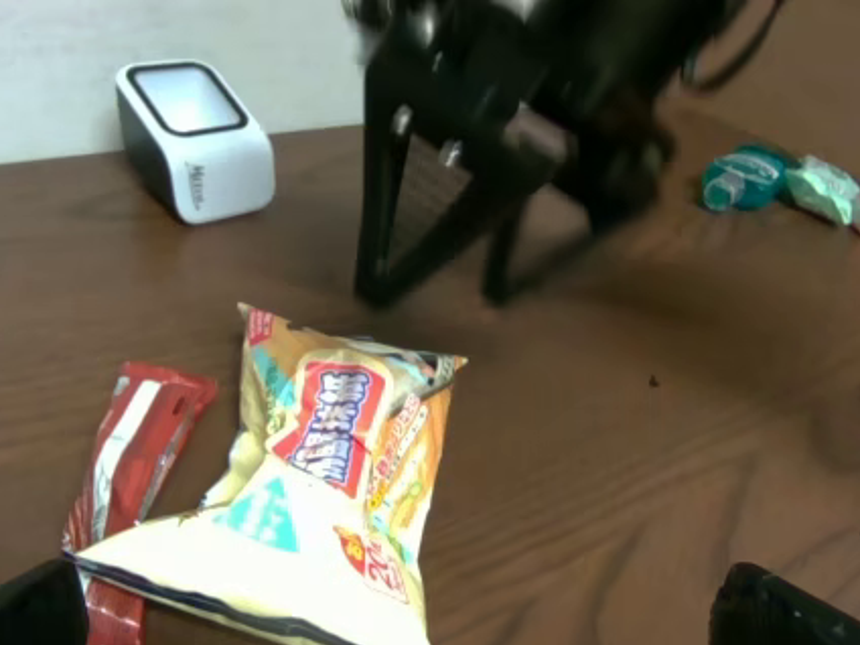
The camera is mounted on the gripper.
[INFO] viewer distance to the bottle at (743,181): 69 cm
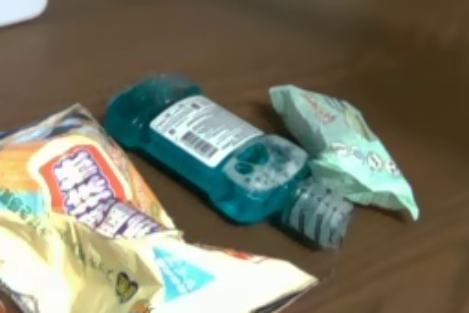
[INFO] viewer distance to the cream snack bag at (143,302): 24 cm
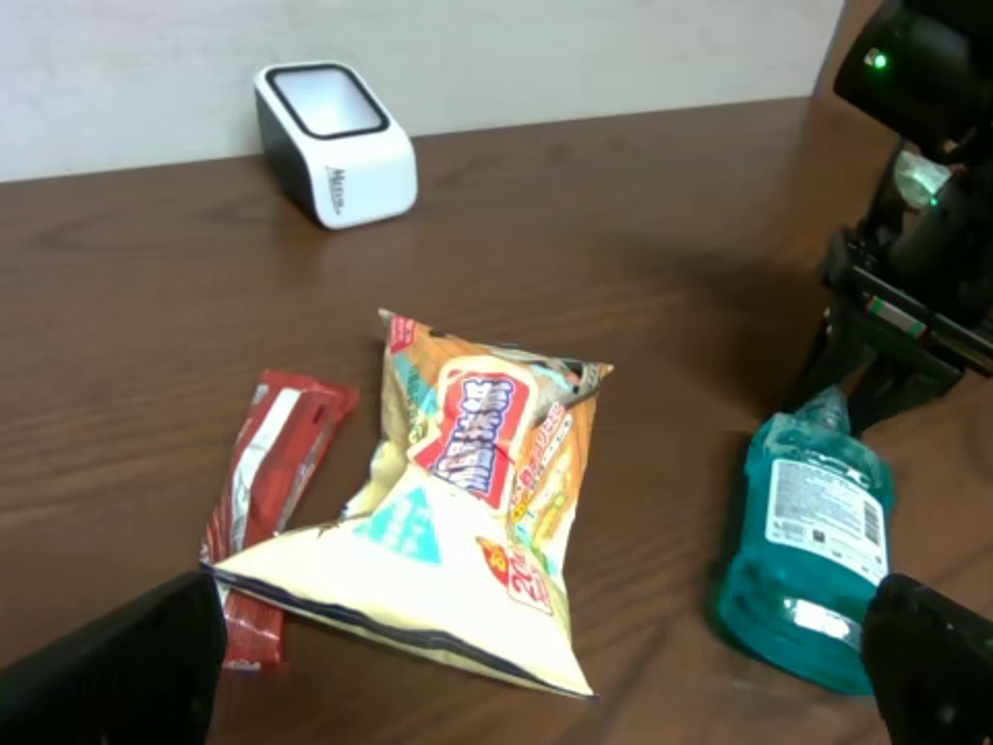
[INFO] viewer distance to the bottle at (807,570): 26 cm
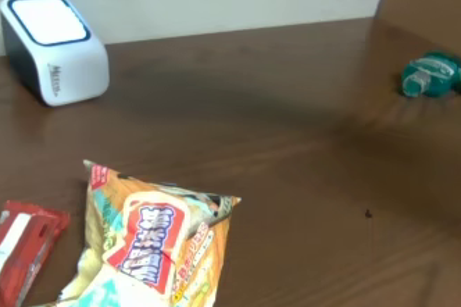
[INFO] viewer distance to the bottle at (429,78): 69 cm
